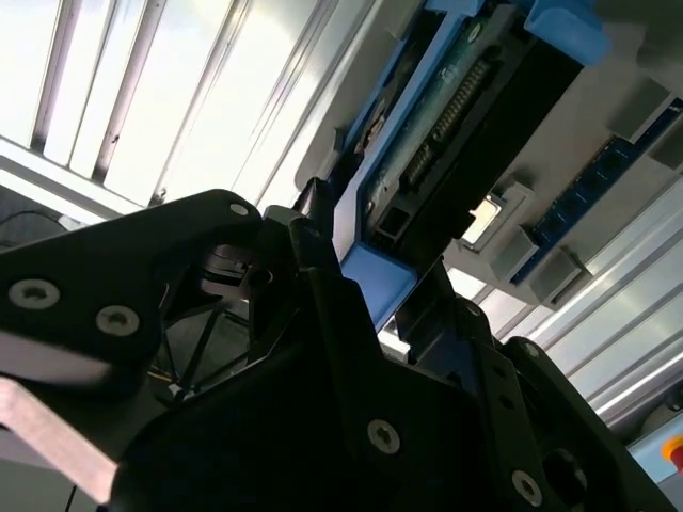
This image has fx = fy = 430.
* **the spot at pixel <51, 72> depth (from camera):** 24.9 centimeters
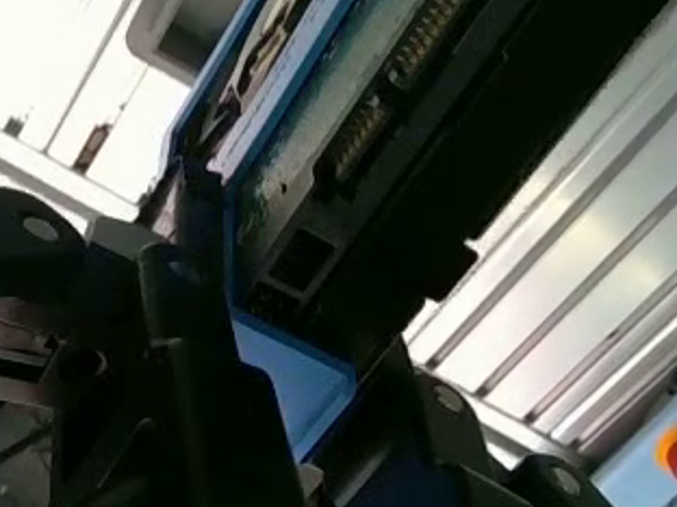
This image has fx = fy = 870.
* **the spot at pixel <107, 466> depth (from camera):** 9.3 centimeters
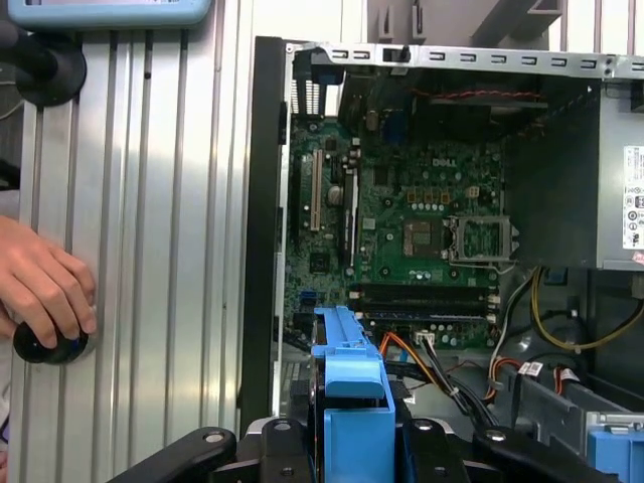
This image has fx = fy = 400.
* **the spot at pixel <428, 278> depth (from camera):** 43.2 centimeters
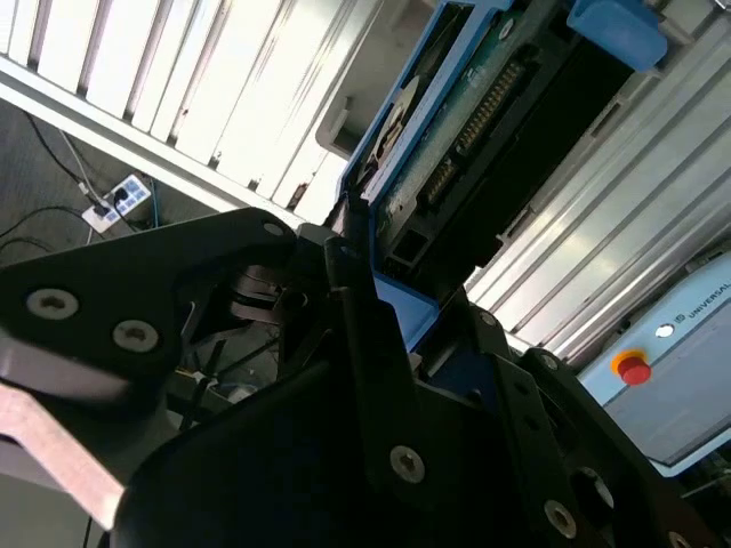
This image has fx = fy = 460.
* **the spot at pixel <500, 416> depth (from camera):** 8.7 centimeters
